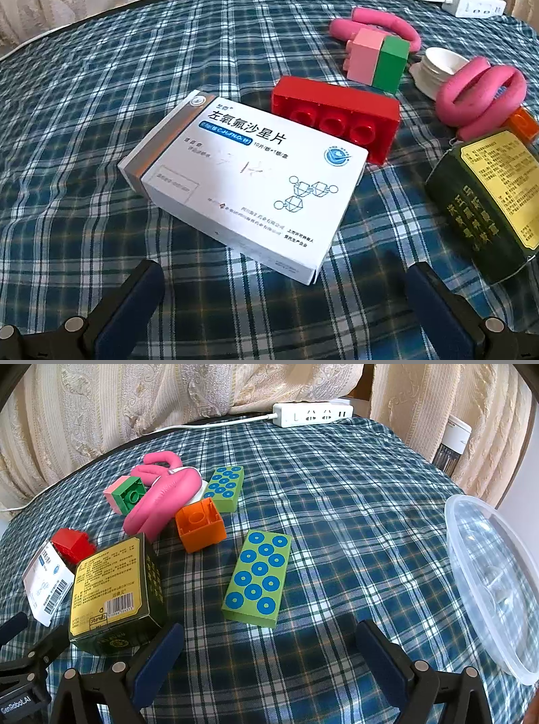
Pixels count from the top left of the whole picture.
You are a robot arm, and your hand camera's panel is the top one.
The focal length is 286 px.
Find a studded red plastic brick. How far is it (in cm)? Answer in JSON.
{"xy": [336, 118], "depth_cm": 13.5}
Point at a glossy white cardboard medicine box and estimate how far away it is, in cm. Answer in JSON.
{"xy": [244, 178], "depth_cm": 11.6}
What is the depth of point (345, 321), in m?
0.101
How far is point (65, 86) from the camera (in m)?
0.205
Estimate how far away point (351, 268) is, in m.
0.115
